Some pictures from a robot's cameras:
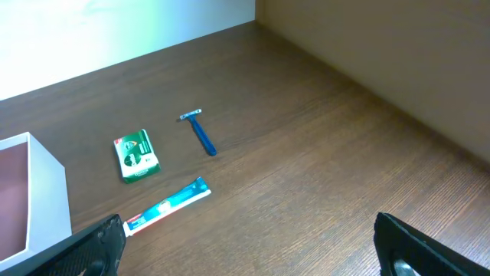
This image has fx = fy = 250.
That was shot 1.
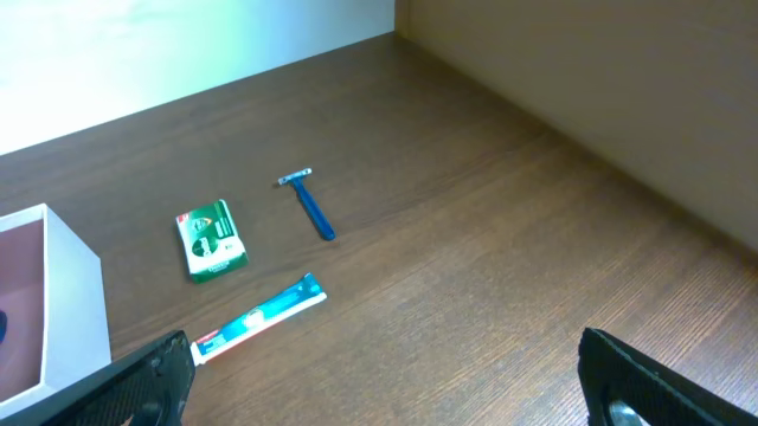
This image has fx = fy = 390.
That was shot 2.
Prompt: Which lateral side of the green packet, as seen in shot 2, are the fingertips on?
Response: right

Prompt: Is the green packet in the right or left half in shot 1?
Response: left

